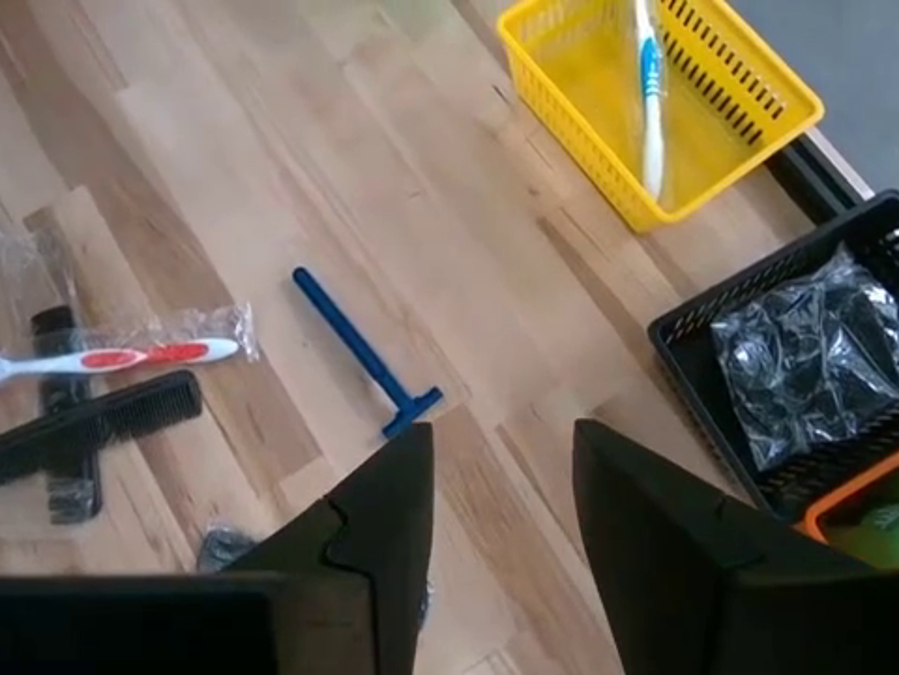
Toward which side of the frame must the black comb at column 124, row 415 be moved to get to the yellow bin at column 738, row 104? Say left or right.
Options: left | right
right

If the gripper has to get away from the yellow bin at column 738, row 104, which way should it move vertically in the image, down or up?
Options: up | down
down

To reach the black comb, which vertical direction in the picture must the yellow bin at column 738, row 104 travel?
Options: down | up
down

